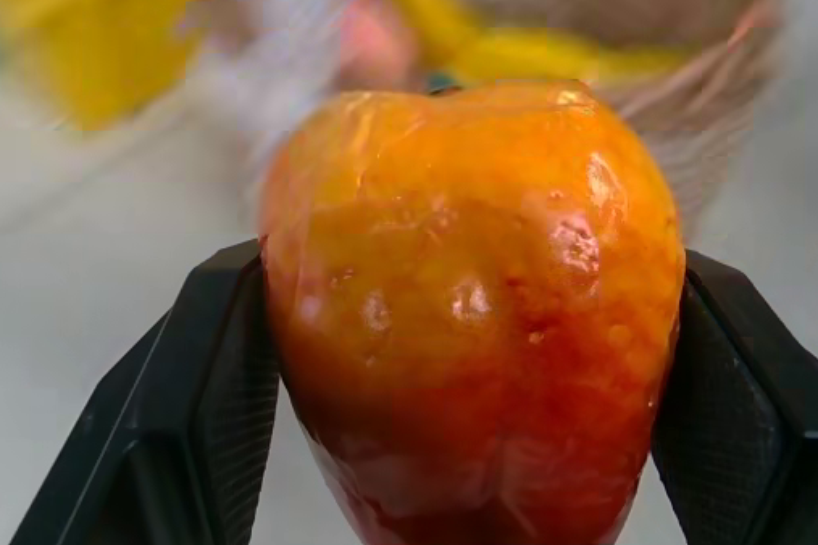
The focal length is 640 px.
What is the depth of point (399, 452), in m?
0.069
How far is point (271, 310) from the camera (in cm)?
7.7
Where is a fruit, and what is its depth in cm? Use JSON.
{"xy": [473, 247], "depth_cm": 6.6}
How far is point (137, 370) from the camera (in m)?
0.066
